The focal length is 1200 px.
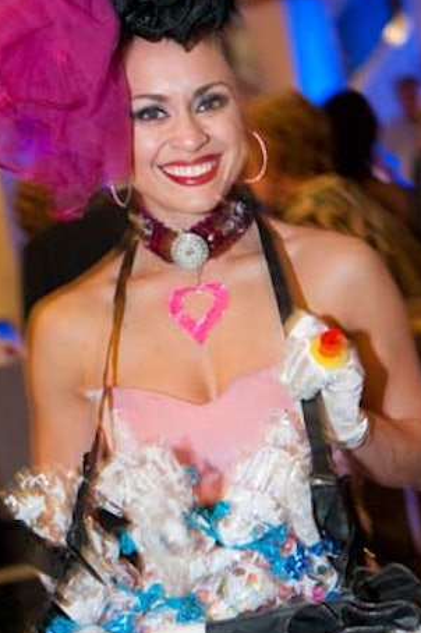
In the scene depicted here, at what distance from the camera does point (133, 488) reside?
1.10 meters

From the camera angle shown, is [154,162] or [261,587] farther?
[154,162]

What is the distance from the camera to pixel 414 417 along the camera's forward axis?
1.41 metres

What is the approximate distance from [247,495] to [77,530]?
169 millimetres

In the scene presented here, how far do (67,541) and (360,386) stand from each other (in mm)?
316

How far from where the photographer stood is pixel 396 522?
99.5 inches

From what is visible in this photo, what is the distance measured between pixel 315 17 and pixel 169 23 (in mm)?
5874

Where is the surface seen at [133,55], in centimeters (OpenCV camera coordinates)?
(-9, -29, 133)

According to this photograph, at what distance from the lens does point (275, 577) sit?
114 centimetres

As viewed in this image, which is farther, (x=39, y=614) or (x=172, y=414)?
(x=172, y=414)

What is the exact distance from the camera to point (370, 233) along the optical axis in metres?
2.62

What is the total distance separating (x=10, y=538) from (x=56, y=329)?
8.80 feet

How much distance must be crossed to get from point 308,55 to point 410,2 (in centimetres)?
144

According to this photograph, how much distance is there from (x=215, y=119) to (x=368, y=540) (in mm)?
513

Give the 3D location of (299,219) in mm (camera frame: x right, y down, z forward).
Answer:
(189, -207, 2567)

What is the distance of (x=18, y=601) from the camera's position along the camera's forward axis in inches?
135

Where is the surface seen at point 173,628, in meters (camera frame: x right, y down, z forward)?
(-0.03, 0.29, 1.10)

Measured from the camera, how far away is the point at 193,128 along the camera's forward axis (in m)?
1.32

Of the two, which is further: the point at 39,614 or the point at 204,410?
the point at 204,410

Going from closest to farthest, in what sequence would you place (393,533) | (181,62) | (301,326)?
(301,326), (181,62), (393,533)

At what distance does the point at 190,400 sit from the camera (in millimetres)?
1382

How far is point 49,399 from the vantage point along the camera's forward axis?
4.81 ft

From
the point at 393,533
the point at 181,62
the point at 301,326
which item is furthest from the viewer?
the point at 393,533
